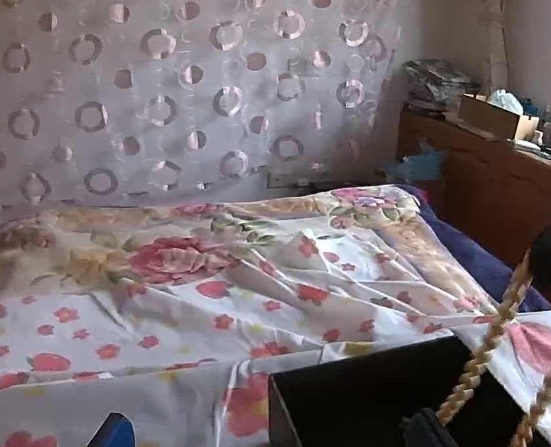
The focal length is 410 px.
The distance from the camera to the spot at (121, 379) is 0.26 meters.
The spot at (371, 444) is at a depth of 0.21 meters.
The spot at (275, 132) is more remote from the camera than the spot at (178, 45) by 0.31 meters.
